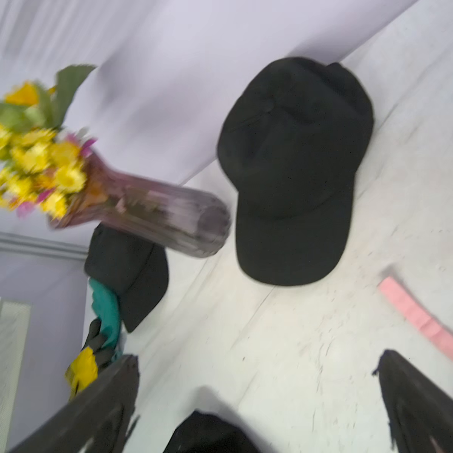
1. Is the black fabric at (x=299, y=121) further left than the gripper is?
no
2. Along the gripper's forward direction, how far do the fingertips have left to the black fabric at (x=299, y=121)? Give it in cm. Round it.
about 22 cm
